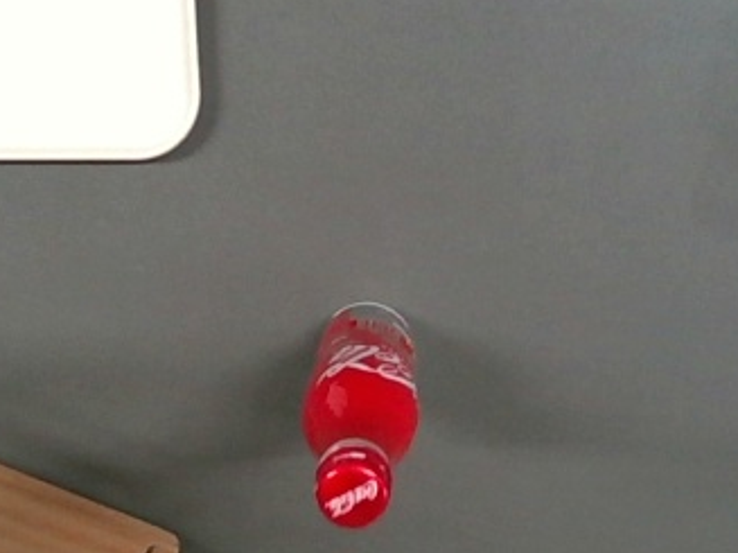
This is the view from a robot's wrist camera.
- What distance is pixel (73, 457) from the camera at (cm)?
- approximately 50.4 centimetres
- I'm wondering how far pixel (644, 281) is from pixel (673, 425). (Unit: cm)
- approximately 8.9 centimetres
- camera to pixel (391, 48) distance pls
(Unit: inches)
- approximately 17.9 inches
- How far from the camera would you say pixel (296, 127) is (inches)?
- approximately 18.2 inches
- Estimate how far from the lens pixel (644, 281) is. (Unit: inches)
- approximately 18.9 inches
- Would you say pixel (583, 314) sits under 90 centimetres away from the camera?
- yes
